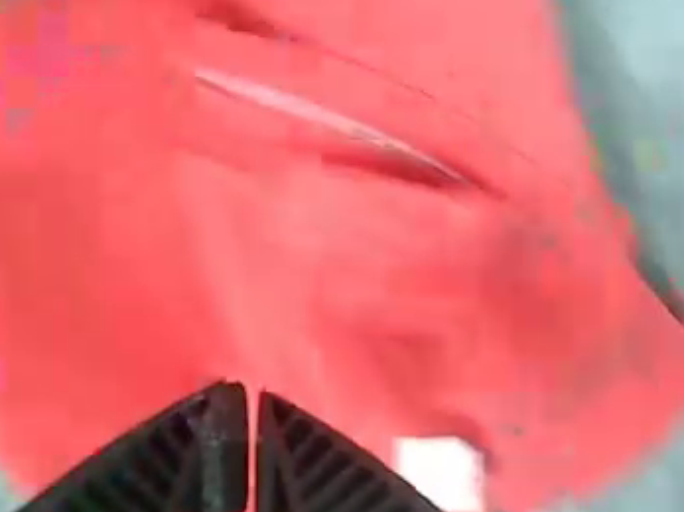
Say the depth of the surface at (552, 333). Give it in millimeters.
Approx. 232mm
Where along the depth axis is the surface at (263, 164), counting from the camera in millimeters?
Approx. 210mm
Between the surface at (129, 221) and the surface at (584, 503), what's closest to the camera?
The surface at (129, 221)
Of the surface at (598, 479) and the surface at (243, 123), which is a longer way from the camera?
The surface at (598, 479)
Check whether the distance from the camera to the surface at (416, 162) exceeds 90mm.
Yep
